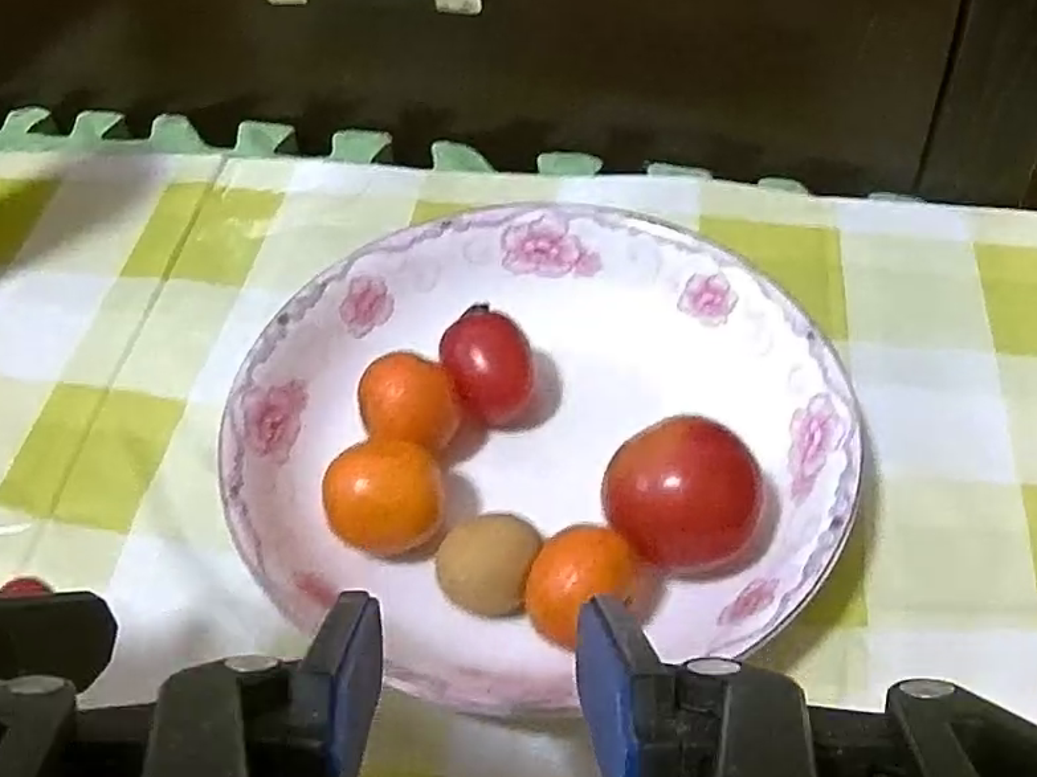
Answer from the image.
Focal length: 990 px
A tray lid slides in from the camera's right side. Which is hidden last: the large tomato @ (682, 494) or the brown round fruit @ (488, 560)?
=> The brown round fruit.
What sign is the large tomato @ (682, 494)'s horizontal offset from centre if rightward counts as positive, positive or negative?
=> Positive.
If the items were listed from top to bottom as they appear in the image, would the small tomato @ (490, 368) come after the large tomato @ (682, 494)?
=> No.
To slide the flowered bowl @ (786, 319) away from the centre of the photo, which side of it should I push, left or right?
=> Left.
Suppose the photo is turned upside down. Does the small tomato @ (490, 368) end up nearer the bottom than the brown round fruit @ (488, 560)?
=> Yes.
